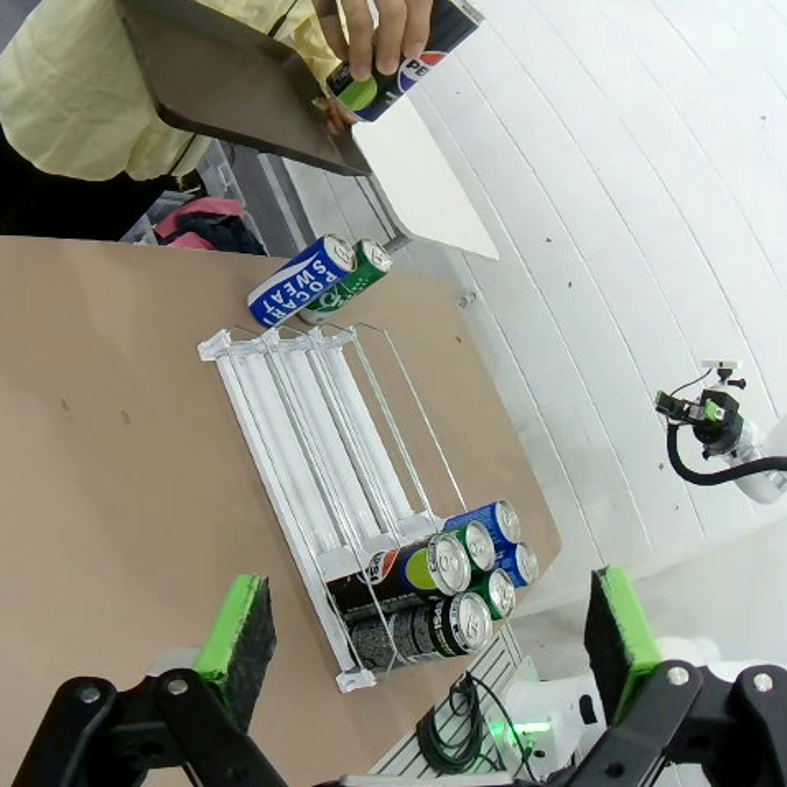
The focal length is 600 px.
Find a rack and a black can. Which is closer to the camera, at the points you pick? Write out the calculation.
Rack: at (307, 392), depth ≈ 68.8 cm
Black can: at (425, 572), depth ≈ 49.2 cm
Comparison: 49.2 < 68.8
Closer: black can
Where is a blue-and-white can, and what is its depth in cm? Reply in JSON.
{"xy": [498, 516], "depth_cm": 62.2}
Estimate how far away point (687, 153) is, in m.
1.581
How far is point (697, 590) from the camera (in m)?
1.657
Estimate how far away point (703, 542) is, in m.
1.647
